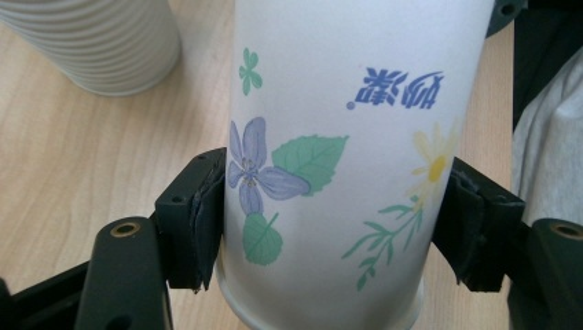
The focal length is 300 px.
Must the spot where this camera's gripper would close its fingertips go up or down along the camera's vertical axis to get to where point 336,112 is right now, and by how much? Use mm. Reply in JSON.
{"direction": "up", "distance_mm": 17}

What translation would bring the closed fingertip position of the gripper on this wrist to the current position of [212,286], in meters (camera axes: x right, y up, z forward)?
(-0.052, -0.057, 0.045)

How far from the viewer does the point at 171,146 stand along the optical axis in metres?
0.174

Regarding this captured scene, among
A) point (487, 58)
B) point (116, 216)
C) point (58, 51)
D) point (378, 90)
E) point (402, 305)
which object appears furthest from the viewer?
point (487, 58)

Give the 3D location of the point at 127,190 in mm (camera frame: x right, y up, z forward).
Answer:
(-91, -14, 165)

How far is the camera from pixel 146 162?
17.0 centimetres

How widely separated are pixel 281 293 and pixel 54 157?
16.4 cm

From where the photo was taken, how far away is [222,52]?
0.192m

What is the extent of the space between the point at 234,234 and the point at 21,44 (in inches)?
7.91

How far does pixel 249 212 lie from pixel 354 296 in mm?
31

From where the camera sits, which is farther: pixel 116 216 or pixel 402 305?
pixel 116 216

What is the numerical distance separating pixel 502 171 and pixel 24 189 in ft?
0.941

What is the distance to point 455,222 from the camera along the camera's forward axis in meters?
0.073

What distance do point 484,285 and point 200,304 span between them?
0.443ft

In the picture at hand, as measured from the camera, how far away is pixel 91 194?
6.40 inches

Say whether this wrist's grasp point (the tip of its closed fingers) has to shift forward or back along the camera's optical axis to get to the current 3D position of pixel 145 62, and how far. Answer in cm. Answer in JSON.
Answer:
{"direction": "forward", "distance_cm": 4.9}

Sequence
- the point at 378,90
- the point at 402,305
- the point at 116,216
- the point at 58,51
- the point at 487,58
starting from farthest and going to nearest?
the point at 487,58 > the point at 116,216 > the point at 58,51 > the point at 402,305 > the point at 378,90

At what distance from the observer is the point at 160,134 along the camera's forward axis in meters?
0.175

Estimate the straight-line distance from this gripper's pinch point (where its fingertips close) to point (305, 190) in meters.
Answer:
0.054

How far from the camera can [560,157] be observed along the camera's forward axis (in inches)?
7.21

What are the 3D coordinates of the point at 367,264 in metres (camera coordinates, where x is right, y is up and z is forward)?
(0.017, -0.022, 0.066)

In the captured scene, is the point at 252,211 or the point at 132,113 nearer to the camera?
the point at 252,211

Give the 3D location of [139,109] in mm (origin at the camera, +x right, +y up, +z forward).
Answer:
(-91, 33, 177)

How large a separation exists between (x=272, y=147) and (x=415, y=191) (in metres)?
0.031

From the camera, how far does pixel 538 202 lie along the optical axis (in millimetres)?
183

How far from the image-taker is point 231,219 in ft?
0.249

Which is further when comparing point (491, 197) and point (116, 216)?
point (116, 216)
